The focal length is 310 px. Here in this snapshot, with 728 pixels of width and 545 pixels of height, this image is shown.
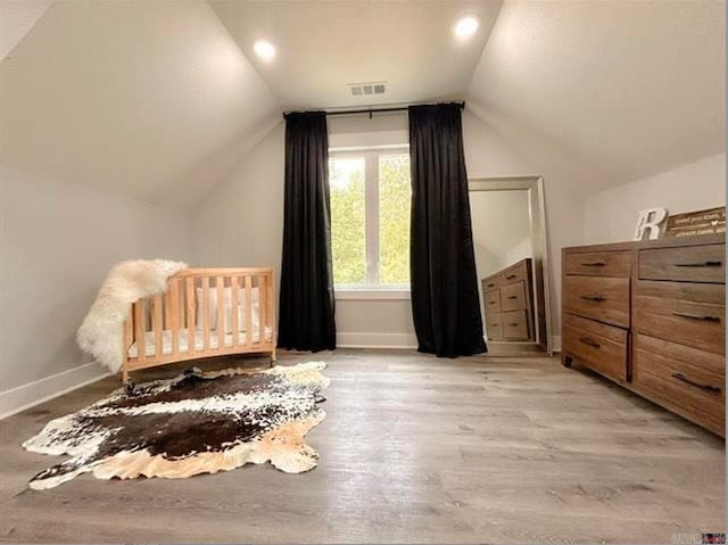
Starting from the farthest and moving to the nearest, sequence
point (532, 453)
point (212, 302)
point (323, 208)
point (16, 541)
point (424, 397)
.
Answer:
1. point (323, 208)
2. point (212, 302)
3. point (424, 397)
4. point (532, 453)
5. point (16, 541)

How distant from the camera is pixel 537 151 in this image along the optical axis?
2811mm

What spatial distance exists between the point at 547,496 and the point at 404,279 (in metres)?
2.17

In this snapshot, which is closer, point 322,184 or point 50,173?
point 50,173

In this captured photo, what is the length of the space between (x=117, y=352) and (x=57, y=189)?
45.0 inches

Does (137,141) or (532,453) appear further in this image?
(137,141)

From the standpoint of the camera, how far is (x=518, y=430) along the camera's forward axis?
5.12 feet

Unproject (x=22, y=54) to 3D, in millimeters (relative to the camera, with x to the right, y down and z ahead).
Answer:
(-1587, -1014, 1451)

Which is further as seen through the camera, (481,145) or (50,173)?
(481,145)

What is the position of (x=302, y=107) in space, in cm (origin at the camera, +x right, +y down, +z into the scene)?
(-60, -159, 301)

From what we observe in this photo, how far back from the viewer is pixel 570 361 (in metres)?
2.48

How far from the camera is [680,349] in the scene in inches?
59.9

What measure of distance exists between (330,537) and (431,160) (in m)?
2.78

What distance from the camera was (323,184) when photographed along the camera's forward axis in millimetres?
3006

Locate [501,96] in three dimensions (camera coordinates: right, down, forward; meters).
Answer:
(1.11, -1.43, 2.53)

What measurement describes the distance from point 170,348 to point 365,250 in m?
1.86

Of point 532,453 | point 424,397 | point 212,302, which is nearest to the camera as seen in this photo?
point 532,453

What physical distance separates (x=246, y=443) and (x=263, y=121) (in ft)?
9.07

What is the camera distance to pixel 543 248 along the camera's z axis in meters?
2.91

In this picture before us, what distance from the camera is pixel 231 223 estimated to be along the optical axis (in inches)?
129

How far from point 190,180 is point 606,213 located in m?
3.77

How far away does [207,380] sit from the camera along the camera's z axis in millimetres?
2266

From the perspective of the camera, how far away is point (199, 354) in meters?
2.26
